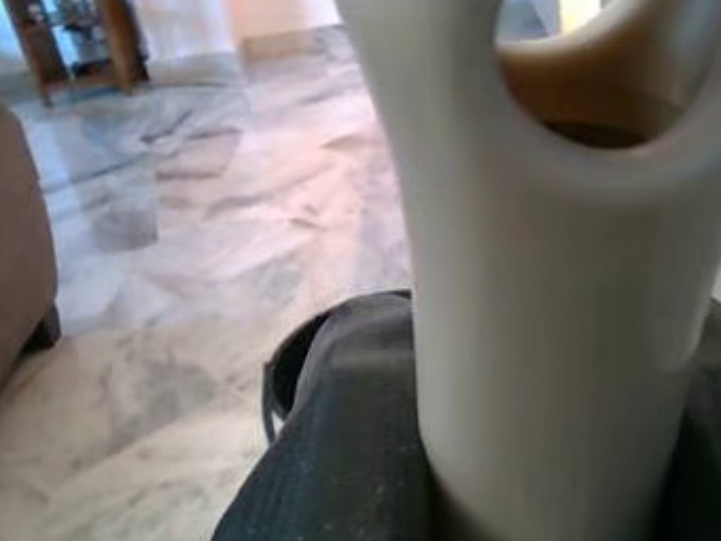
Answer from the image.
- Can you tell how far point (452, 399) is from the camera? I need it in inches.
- 2.4 inches, roughly.
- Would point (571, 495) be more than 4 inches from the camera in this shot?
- No.
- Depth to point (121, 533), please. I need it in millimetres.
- Roughly 1250 millimetres.
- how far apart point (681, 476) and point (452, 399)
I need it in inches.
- The distance is about 1.0 inches.
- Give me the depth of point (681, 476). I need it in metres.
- 0.072 metres.
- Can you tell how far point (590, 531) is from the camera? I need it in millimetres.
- About 65 millimetres from the camera.
